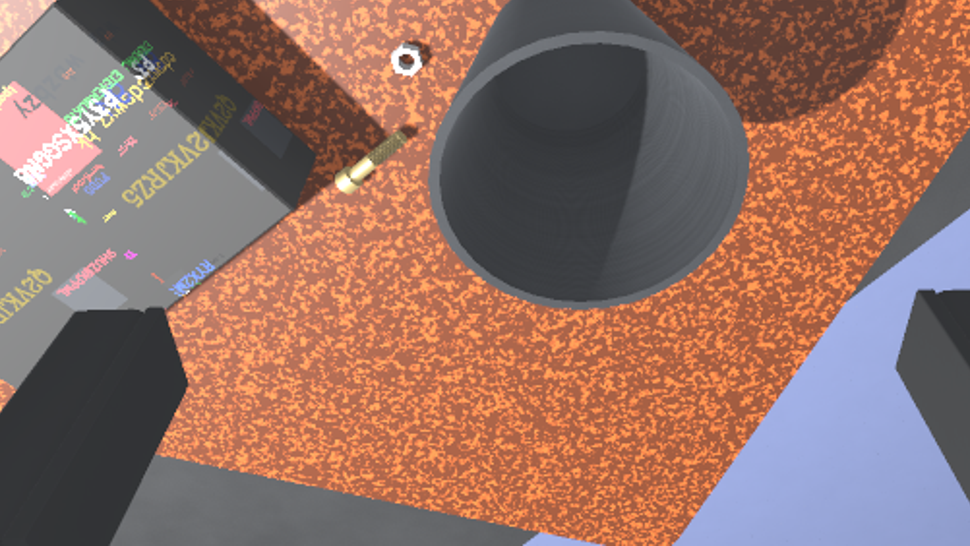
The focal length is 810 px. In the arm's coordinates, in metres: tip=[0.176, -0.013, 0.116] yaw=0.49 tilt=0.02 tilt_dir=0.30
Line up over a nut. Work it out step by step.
Nut: pixel (407, 66)
Spot straight below the gripper: (526, 52)
Error right in the image ≈ -0.042 m
Error up in the image ≈ -0.039 m
Image right, in the arm's axes = (cos(yaw), sin(yaw)) = (cos(0.49), sin(0.49)) = (0.882, 0.471)
Image up, in the arm's axes = (-sin(yaw), cos(yaw)) = (-0.471, 0.882)
Move = error right × image right + error up × image up = -0.042 × (0.882, 0.471) + (-0.039) × (-0.471, 0.882) = (-0.019, -0.054) m
Goal = tip + move = (0.176, -0.013) + (-0.019, -0.054) = (0.157, -0.067) m
Length of the move = √((-0.019)² + (-0.054)²) = 0.057 m
Lined up before the move (within 0.02 m)? 0.057 ≥ 0.02, so no
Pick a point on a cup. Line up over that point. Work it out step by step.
Cup: pixel (585, 153)
Spot straight below the gripper: (526, 52)
Error right in the image ≈ 0.021 m
Error up in the image ≈ -0.068 m
Image right, in the arm's axes = (cos(yaw), sin(yaw)) = (cos(0.49), sin(0.49)) = (0.882, 0.471)
Image up, in the arm's axes = (-sin(yaw), cos(yaw)) = (-0.471, 0.882)
Move = error right × image right + error up × image up = 0.021 × (0.882, 0.471) + (-0.068) × (-0.471, 0.882) = (0.051, -0.050) m
Goal = tip + move = (0.176, -0.013) + (0.051, -0.050) = (0.227, -0.063) m
Length of the move = √(0.051² + (-0.050)²) = 0.071 m
Lined up before the move (within 0.02 m)? 0.071 ≥ 0.02, so no
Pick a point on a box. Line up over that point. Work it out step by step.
Box: pixel (91, 179)
Spot straight below the gripper: (526, 52)
Error right in the image ≈ -0.144 m
Error up in the image ≈ -0.058 m
Image right, in the arm's axes = (cos(yaw), sin(yaw)) = (cos(0.49), sin(0.49)) = (0.882, 0.471)
Image up, in the arm's axes = (-sin(yaw), cos(yaw)) = (-0.471, 0.882)
Move = error right × image right + error up × image up = -0.144 × (0.882, 0.471) + (-0.058) × (-0.471, 0.882) = (-0.100, -0.119) m
Goal = tip + move = (0.176, -0.013) + (-0.100, -0.119) = (0.076, -0.132) m
Length of the move = √((-0.100)² + (-0.119)²) = 0.155 m
Lined up before the move (within 0.02 m)? 0.155 ≥ 0.02, so no
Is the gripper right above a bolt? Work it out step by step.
Bolt: pixel (368, 163)
Spot straight below the gripper: (526, 52)
Error right in the image ≈ -0.060 m
Error up in the image ≈ -0.074 m
Image right, in the arm's axes = (cos(yaw), sin(yaw)) = (cos(0.49), sin(0.49)) = (0.882, 0.471)
Image up, in the arm's axes = (-sin(yaw), cos(yaw)) = (-0.471, 0.882)
Move = error right × image right + error up × image up = -0.060 × (0.882, 0.471) + (-0.074) × (-0.471, 0.882) = (-0.018, -0.094) m
Goal = tip + move = (0.176, -0.013) + (-0.018, -0.094) = (0.158, -0.107) m
Length of the move = √((-0.018)² + (-0.094)²) = 0.096 m
Lined up (within 0.02 m)? 0.096 ≥ 0.02, so no
